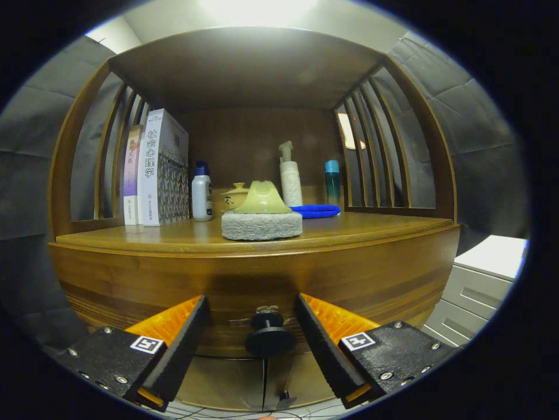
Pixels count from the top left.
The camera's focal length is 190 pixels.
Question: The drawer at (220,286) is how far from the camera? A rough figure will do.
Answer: 135 millimetres

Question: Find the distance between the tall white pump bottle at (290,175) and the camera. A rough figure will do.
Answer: 440 millimetres

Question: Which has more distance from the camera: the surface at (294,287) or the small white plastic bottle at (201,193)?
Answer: The small white plastic bottle at (201,193)

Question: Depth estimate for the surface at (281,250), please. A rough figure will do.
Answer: 146 millimetres

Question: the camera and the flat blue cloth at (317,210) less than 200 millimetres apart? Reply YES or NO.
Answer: NO

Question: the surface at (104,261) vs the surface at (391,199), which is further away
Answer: The surface at (391,199)

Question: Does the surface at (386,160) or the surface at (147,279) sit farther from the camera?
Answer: The surface at (386,160)

